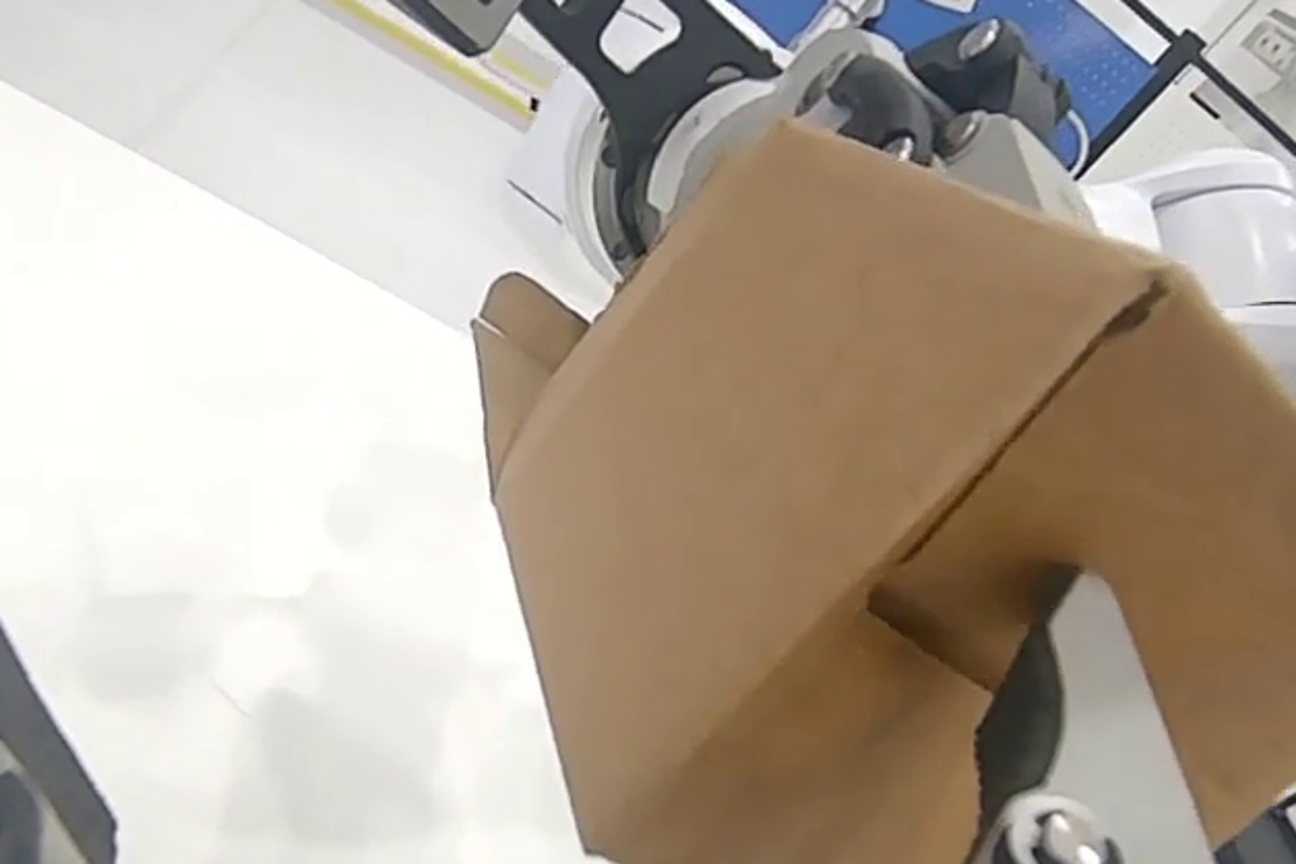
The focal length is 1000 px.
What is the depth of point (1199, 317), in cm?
8.9
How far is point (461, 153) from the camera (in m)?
2.490
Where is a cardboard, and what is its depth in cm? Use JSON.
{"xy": [807, 482], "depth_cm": 10.8}
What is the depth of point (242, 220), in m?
0.602
